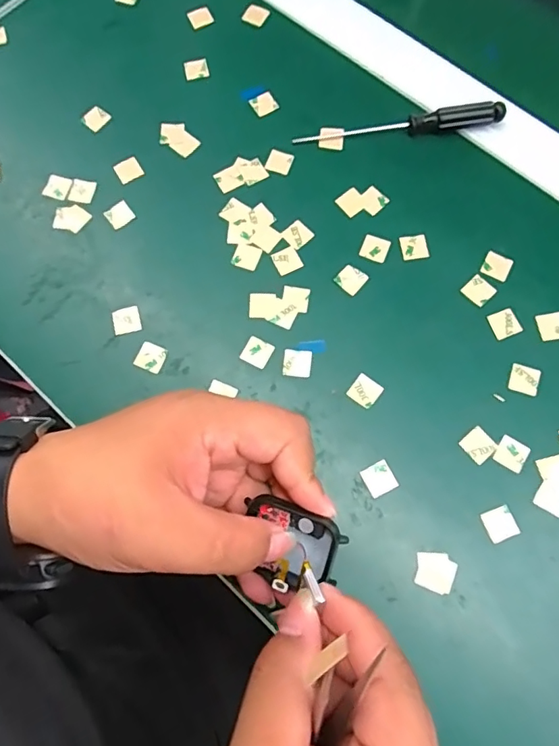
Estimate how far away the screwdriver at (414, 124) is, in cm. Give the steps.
Edge pixels: (291, 144), (504, 103)
Real size across the line of sight ≈ 13.8 cm
Size in pixels = sqrt((504 - 291)^2 + (144 - 103)^2) = 217 px
Focal length ≈ 500 px
Distance = focal length * real size / size in pixels = 500 * 13.8 / 217 = 31.8 cm
